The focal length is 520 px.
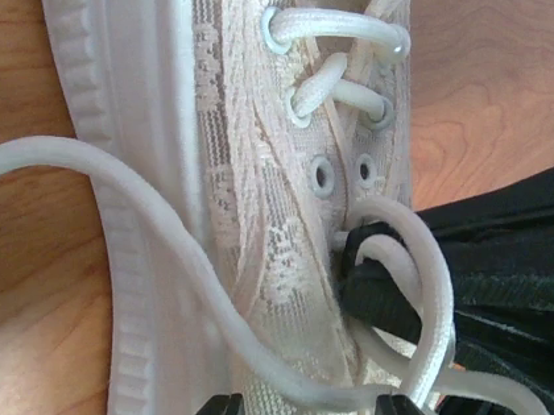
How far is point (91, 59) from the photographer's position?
107 millimetres

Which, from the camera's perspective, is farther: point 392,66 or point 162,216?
point 392,66

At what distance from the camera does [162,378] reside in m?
0.12

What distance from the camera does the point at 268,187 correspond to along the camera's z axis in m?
0.10

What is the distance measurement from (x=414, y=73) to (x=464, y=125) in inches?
2.49

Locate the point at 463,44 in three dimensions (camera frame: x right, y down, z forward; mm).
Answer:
(102, -89, 281)

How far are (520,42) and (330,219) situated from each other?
0.31 meters

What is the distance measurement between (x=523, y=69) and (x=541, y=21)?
0.188ft

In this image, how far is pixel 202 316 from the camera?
103 millimetres

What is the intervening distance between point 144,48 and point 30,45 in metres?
0.04

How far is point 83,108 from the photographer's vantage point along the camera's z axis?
0.370 ft

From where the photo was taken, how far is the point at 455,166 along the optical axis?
281mm

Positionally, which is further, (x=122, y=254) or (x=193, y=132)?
(x=122, y=254)

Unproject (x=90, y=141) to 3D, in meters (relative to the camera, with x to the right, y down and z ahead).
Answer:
(-0.040, -0.014, 0.114)

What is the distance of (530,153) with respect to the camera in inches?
14.85

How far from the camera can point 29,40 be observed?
0.12m

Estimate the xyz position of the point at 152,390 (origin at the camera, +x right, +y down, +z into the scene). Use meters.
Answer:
(-0.029, 0.042, 0.119)

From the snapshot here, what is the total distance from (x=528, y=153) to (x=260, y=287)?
1.108ft

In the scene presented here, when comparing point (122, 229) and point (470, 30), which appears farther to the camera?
point (470, 30)

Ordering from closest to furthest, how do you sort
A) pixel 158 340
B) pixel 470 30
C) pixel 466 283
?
pixel 466 283 < pixel 158 340 < pixel 470 30

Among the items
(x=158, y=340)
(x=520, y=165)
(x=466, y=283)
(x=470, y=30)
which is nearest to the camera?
(x=466, y=283)

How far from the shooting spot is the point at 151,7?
0.10 metres
